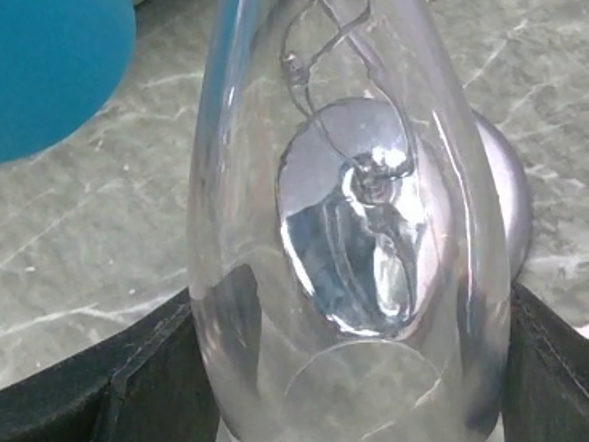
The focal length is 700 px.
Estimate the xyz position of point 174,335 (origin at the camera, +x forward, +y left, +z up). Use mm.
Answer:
(112, 18, -18)

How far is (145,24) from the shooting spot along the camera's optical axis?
17.99 inches

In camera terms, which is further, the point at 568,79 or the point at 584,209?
the point at 568,79

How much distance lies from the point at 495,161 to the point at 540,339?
0.262 meters

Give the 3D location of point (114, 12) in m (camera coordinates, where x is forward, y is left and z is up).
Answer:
(0.199, 0.049, 0.058)

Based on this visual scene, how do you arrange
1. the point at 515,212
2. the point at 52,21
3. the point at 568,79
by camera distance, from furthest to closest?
the point at 568,79 → the point at 515,212 → the point at 52,21

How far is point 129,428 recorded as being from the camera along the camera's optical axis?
0.093 m

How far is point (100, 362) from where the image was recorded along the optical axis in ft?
0.334

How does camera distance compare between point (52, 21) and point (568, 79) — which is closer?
point (52, 21)

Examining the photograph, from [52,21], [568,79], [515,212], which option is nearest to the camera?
[52,21]

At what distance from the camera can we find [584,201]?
35.3 cm

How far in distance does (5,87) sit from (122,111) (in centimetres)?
25.2

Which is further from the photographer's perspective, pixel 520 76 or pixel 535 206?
pixel 520 76

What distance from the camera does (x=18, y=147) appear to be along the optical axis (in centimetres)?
21.6

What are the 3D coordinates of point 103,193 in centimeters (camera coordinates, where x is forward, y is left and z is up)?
(41.8, 10.8, 1.6)

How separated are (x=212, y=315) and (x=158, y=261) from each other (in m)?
0.266

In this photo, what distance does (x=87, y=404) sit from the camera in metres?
0.085

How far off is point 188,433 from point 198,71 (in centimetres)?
35.3

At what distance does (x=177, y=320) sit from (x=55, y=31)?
0.105m

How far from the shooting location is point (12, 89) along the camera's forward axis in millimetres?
196

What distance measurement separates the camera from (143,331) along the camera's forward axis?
0.381 ft

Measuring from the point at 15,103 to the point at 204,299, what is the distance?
0.102m

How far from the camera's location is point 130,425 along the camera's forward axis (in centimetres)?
9.3
